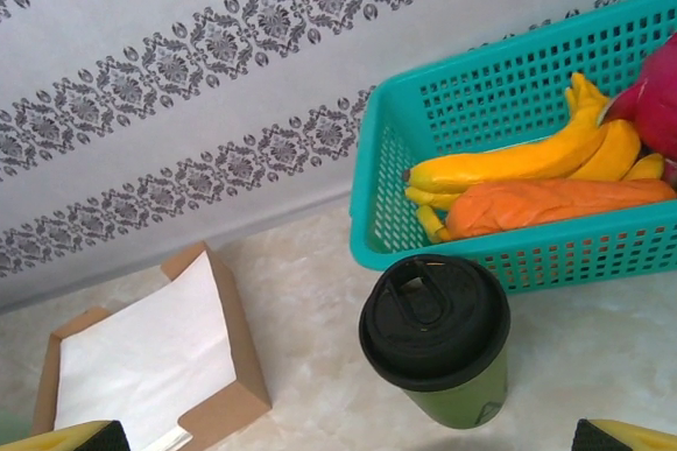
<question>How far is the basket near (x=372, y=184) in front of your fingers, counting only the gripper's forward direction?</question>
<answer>About 0.309 m.</answer>
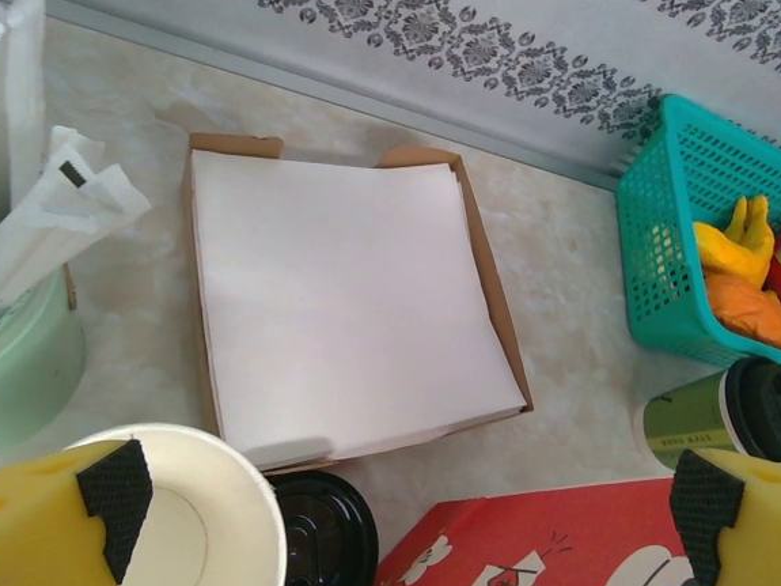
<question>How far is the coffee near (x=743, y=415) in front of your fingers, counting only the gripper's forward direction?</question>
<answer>About 0.227 m.</answer>
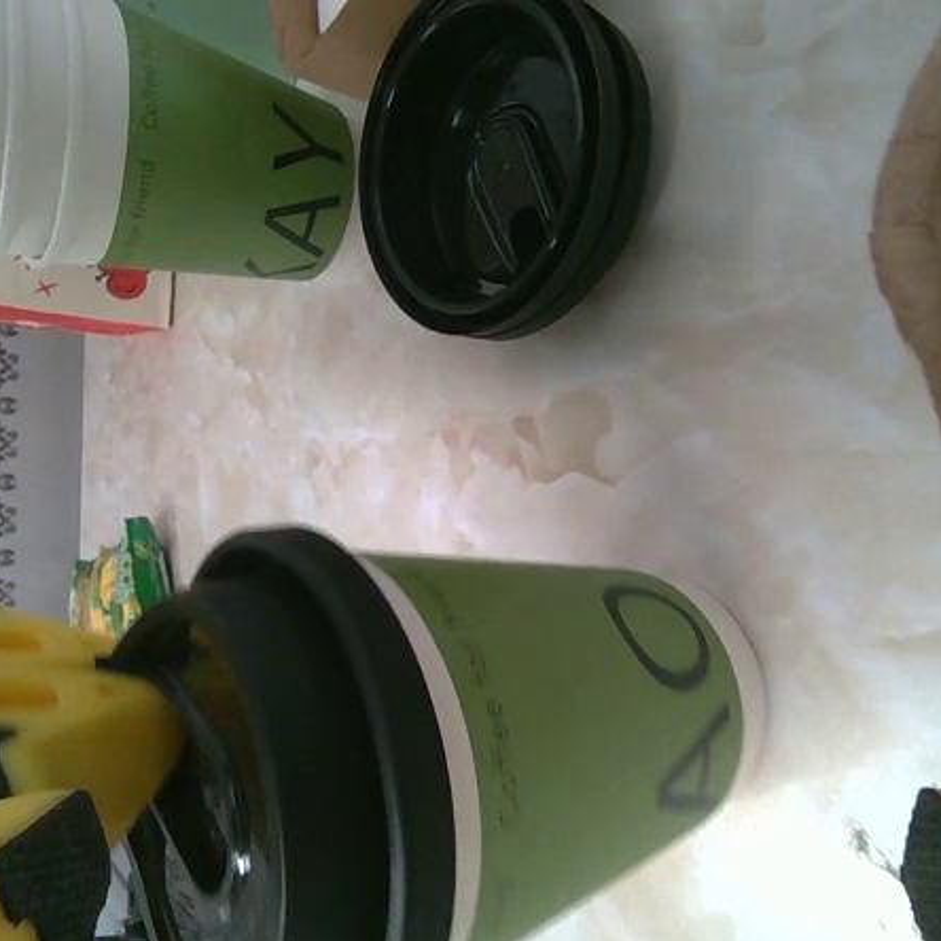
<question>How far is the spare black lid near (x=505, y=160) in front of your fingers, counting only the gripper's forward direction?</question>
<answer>About 0.176 m.</answer>
